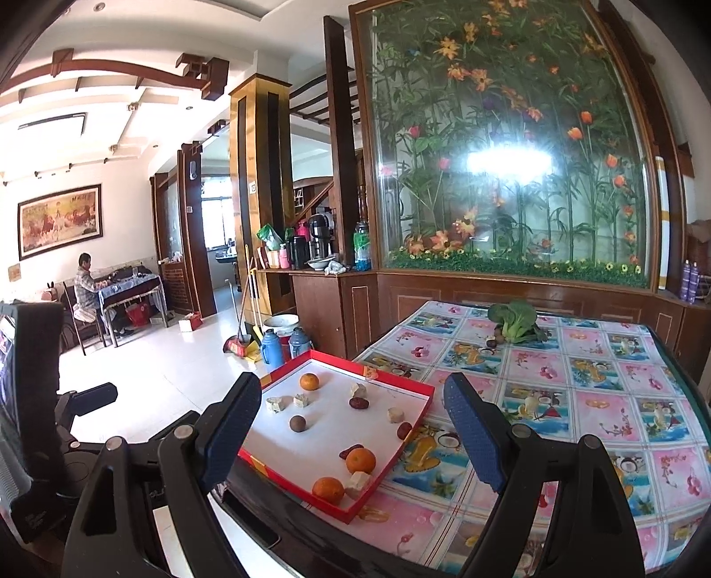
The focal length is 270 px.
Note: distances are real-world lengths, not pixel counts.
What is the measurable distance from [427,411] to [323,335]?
4.912 feet

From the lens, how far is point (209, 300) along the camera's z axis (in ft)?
10.976

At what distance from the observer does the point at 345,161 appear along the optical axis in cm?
163.3

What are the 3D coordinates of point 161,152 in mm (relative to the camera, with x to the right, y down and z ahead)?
(-2994, -2320, 3031)

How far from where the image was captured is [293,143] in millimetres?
4206

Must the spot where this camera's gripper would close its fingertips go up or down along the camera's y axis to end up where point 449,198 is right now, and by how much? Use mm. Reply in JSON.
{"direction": "up", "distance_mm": 597}

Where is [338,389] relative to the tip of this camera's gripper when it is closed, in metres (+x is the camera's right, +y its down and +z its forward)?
(-0.023, 0.109, 0.305)

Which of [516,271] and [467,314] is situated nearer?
[467,314]

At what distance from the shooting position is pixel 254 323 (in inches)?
88.66

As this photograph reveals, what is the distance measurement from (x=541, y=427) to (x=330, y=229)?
187.4 cm

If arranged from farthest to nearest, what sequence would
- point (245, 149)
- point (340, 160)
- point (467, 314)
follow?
point (245, 149), point (340, 160), point (467, 314)

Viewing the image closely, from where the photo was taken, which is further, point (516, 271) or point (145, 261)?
point (145, 261)

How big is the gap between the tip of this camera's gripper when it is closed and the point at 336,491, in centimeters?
17.6

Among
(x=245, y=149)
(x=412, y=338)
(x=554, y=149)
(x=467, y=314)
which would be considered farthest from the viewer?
(x=245, y=149)

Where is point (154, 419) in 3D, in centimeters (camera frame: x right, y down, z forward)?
(-124.2, 74.9, 126.3)

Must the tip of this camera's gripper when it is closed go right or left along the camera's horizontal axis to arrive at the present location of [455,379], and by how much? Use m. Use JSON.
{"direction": "right", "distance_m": 0.041}

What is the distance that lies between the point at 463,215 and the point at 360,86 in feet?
3.475

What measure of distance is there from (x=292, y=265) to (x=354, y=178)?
0.727 meters

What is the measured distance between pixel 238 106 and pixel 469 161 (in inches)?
79.17

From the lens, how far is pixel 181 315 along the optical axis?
11.112 ft

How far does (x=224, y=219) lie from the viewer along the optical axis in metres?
4.755

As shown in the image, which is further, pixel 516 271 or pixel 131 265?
pixel 131 265

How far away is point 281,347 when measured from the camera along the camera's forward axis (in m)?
1.793

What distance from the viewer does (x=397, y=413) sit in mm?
355

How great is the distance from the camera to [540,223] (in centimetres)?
114.8

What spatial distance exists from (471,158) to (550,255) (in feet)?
2.201

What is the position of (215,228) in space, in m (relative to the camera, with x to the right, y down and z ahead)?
(-2.560, -1.349, 4.538)
